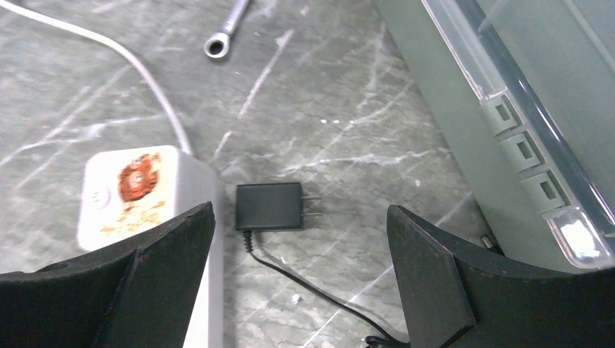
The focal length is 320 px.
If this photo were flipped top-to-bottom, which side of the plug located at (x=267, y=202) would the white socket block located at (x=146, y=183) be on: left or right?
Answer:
left
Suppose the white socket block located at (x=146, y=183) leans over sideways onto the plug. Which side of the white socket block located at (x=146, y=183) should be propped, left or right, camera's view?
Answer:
right
